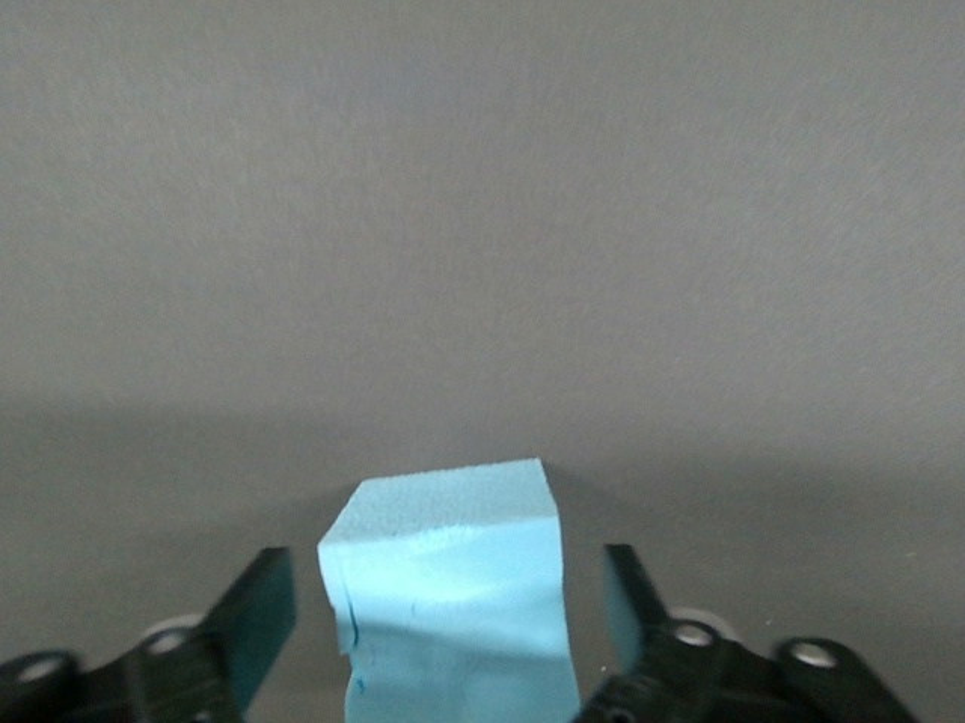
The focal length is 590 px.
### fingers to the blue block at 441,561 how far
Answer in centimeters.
3.1 cm.

